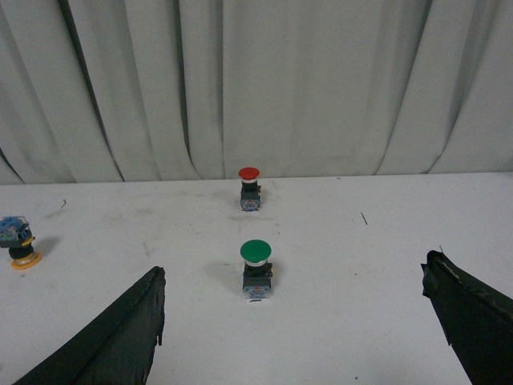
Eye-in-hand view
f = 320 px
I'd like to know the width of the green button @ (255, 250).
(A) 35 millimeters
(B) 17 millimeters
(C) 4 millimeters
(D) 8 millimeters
A
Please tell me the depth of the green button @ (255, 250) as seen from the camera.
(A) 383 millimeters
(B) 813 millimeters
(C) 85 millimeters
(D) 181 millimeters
A
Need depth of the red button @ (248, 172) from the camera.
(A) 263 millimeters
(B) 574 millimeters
B
